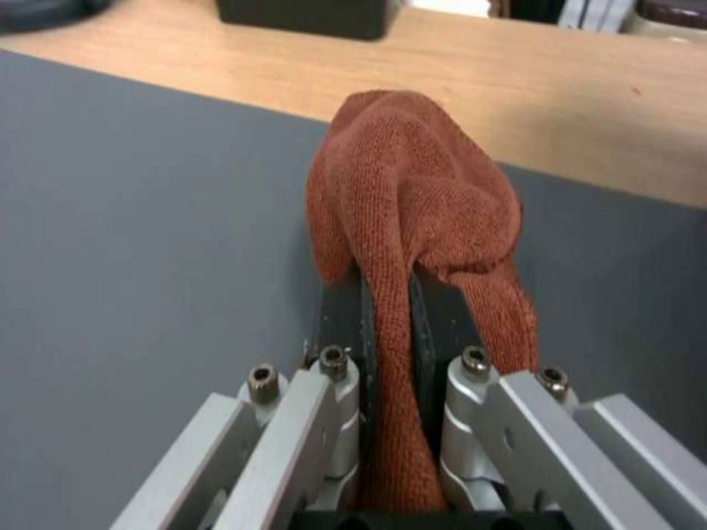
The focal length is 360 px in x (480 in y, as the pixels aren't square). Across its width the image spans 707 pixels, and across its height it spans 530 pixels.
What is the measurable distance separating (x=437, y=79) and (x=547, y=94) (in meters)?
0.107

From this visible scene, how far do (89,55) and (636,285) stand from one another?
21.86 inches

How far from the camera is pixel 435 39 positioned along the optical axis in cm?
42.3

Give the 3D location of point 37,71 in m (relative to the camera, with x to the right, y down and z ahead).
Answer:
(-0.348, -0.166, 0.394)

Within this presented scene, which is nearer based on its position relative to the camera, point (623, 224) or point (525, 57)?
point (623, 224)

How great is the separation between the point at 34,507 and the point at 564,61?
499 millimetres

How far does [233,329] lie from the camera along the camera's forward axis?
204 mm

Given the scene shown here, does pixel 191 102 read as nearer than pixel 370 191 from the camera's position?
No

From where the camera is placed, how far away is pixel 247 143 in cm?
30.8

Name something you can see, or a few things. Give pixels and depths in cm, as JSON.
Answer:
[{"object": "towel", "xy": [412, 199], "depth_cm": 13.2}]

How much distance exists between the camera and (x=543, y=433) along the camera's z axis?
6.5 cm

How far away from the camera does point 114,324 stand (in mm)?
207

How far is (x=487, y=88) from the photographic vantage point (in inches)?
14.00

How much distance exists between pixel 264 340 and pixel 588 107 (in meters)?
0.332

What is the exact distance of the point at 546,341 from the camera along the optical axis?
19.4cm

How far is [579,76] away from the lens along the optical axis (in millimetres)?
367

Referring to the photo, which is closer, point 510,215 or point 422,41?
point 510,215

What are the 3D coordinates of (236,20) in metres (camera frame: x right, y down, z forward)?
(-0.153, -0.244, 0.462)
